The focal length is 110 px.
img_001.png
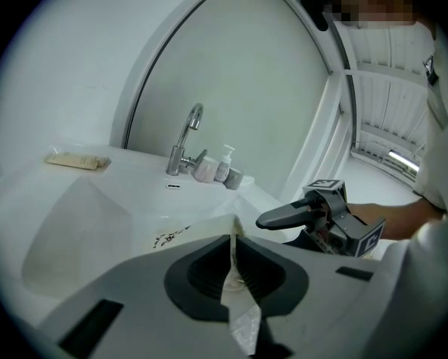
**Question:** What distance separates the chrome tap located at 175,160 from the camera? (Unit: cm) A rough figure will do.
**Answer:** roughly 40 centimetres

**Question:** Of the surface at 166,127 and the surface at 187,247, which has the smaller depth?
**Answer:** the surface at 187,247

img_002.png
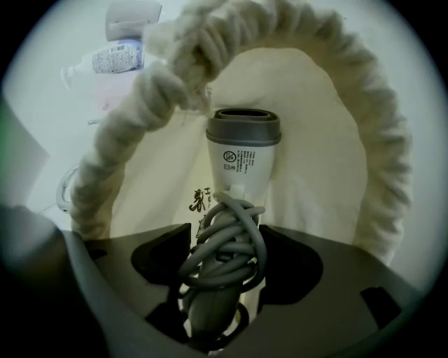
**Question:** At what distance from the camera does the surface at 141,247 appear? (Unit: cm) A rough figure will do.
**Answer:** roughly 5 centimetres

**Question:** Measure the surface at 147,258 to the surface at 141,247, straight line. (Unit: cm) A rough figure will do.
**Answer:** roughly 1 centimetre

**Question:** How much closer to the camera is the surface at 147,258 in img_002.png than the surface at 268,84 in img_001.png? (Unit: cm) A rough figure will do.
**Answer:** 60 centimetres

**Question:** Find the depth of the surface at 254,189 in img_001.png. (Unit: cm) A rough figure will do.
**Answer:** roughly 67 centimetres

